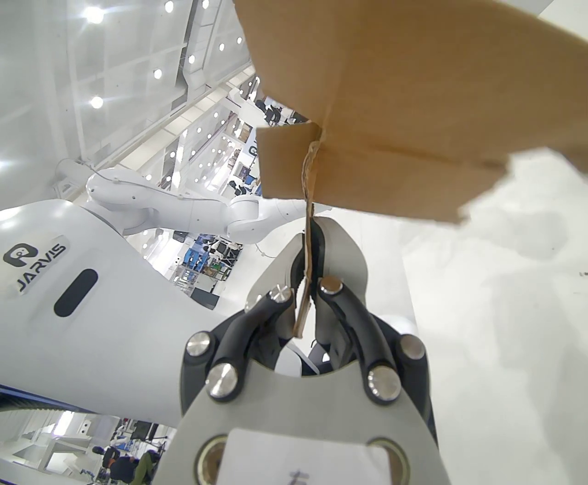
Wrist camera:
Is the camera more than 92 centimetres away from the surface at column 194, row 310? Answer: no
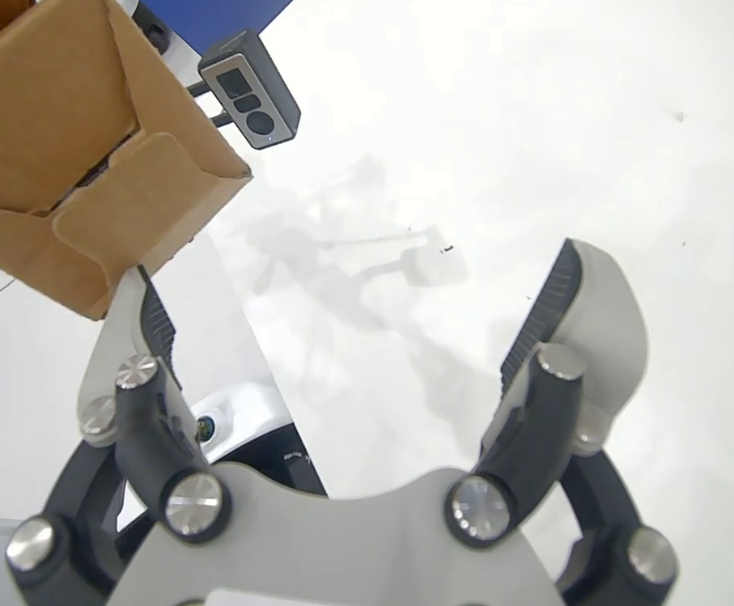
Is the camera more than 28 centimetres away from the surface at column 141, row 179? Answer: no
